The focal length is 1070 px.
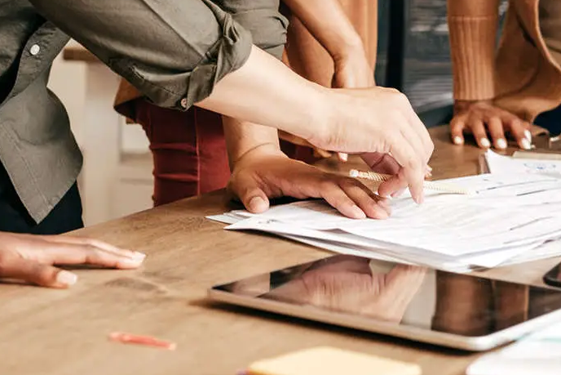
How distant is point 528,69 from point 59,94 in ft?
6.26

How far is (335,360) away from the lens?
625mm

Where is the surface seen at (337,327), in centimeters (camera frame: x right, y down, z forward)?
(4, 10, 75)

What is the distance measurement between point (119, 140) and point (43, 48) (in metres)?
2.42

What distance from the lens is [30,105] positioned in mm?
1327

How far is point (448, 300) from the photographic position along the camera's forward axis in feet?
2.54

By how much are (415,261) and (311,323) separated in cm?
21

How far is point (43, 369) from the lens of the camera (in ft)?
2.17

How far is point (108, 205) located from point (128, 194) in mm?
75

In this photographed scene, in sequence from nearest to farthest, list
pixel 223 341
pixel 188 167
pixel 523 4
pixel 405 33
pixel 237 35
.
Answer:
pixel 223 341
pixel 237 35
pixel 188 167
pixel 523 4
pixel 405 33

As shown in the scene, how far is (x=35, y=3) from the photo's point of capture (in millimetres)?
945

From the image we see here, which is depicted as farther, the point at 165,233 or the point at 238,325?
the point at 165,233

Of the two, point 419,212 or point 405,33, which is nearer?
point 419,212

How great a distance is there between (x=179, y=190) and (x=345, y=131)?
0.54 meters

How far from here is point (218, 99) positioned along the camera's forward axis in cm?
99

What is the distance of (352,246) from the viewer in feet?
3.28

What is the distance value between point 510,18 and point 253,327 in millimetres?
1357

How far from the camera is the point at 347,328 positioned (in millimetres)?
743

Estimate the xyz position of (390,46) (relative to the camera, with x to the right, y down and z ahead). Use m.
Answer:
(0.33, -0.41, 3.16)

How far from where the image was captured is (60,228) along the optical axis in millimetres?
1406

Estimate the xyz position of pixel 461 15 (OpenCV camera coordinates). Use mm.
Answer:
(325, -309, 1914)

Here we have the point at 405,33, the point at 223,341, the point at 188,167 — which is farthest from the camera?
the point at 405,33

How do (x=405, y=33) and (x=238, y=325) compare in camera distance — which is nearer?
(x=238, y=325)
